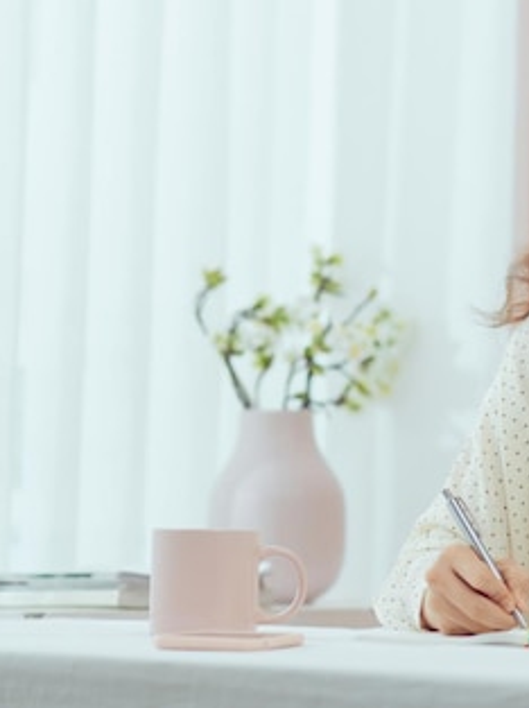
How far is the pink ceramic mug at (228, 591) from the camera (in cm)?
250.1
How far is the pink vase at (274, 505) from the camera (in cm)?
427.2
